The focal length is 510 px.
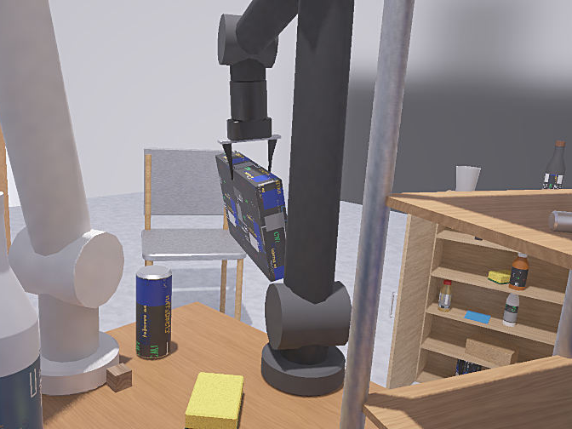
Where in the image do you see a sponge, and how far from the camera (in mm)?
[214,402], 614 mm

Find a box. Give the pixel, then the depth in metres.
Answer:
(255,212), 0.959 metres

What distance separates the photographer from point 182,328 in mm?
861

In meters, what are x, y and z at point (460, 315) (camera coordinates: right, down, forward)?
(0.682, 0.394, 2.027)

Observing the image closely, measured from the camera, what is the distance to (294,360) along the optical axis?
27.86 inches

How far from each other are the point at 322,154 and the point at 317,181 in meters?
0.035

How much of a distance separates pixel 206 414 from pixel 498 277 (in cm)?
162.2

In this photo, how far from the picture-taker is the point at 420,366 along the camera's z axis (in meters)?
2.144

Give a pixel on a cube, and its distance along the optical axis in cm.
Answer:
[118, 377], 65.9 cm

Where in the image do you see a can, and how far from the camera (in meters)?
(153, 311), 0.730 meters

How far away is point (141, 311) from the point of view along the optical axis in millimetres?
732

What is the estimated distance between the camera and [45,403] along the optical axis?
2.050 ft

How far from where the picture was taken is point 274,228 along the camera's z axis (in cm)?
95.7

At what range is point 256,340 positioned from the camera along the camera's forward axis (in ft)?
2.758

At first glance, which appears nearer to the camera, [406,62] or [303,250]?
[406,62]

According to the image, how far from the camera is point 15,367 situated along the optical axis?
1.382ft

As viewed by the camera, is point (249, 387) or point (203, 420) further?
point (249, 387)

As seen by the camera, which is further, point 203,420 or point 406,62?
point 203,420

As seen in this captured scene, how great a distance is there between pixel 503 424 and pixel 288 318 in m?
0.329

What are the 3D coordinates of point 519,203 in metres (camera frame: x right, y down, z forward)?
(0.163, -0.008, 0.365)

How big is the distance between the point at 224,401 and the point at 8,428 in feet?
0.840
